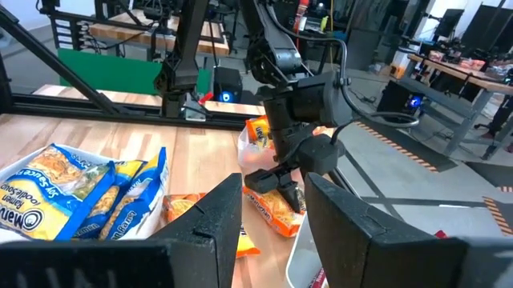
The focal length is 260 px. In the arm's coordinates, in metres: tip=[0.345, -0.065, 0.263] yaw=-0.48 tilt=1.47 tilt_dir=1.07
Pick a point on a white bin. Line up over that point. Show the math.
White bin: at (138, 233)
Going straight down, the gripper lands: below the image
Gap right in the image ≈ -0.116 m
Gap up in the image ≈ 0.144 m
Image right, in the arm's axes = (cos(yaw), sin(yaw)) = (cos(-0.48), sin(-0.48)) = (0.887, -0.462)
Image up, in the arm's axes = (-sin(yaw), cos(yaw)) = (0.462, 0.887)
Move = gap right × image right + gap up × image up = -0.116 × (0.887, -0.462) + 0.144 × (0.462, 0.887) = (-0.036, 0.181) m
Goal = tip + move = (0.345, -0.065) + (-0.036, 0.181) = (0.309, 0.116) m
Length of the move = √((-0.036)² + 0.181²) = 0.185 m
Lined up to begin with (within 0.02 m)? 0.185 ≥ 0.02, so no
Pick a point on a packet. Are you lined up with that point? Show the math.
Packet: at (50, 194)
Going straight down, the gripper lands: below the image
Gap right in the image ≈ -0.215 m
Gap up in the image ≈ 0.147 m
Image right, in the arm's axes = (cos(yaw), sin(yaw)) = (cos(-0.48), sin(-0.48)) = (0.887, -0.462)
Image up, in the arm's axes = (-sin(yaw), cos(yaw)) = (0.462, 0.887)
Move = gap right × image right + gap up × image up = -0.215 × (0.887, -0.462) + 0.147 × (0.462, 0.887) = (-0.123, 0.230) m
Goal = tip + move = (0.345, -0.065) + (-0.123, 0.230) = (0.222, 0.165) m
Length of the move = √((-0.123)² + 0.230²) = 0.261 m
Lined up (within 0.02 m)? 0.261 ≥ 0.02, so no
